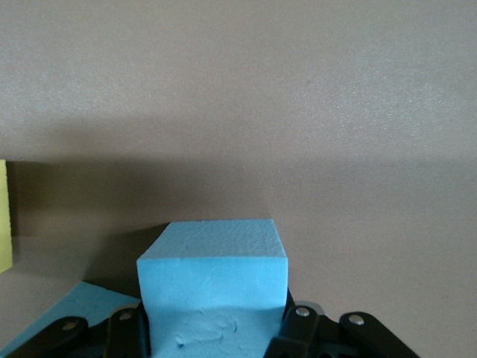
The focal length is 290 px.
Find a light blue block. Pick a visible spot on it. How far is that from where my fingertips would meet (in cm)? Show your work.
Where the fingertips would meet: at (221, 285), depth ≈ 16.4 cm
Light blue block: at (214, 276), depth ≈ 10.6 cm
Ahead = object depth − fingertip depth = 10.6 − 16.4 = -5.8 cm
Right of the fingertips ≈ 0.1 cm
Down from the fingertips ≈ -2.4 cm
Distance = √(ahead² + right² + down²) = √((-5.8)² + 0.1² + (-2.4)²) = 6.3 cm
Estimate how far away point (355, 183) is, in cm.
16.5
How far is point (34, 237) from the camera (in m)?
0.17
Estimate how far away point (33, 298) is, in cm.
17.5
